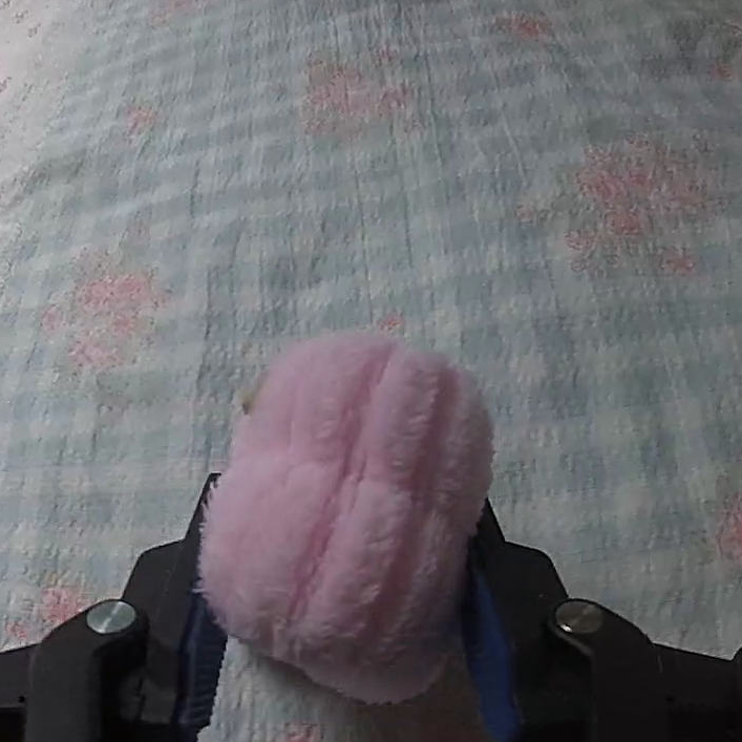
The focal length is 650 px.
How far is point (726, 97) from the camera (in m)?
0.19
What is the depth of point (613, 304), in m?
0.16
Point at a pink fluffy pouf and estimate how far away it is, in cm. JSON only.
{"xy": [345, 507], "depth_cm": 9.0}
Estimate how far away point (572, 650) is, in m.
0.07
